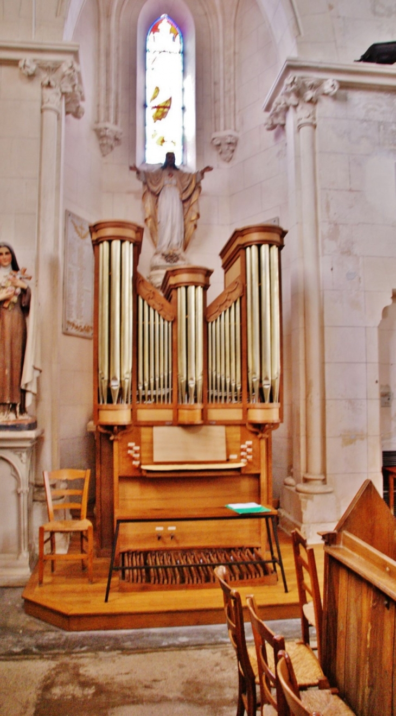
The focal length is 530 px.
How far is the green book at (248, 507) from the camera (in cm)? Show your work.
Edge pixels: (226, 504), (270, 510)
Actual span ≈ 38.2 cm
Apparent span = √((270 - 226)² + (510 - 504)²) = 44 px
Distance = focal length · actual span / apparent span = 530 · 38.2 / 44 = 460.1 cm
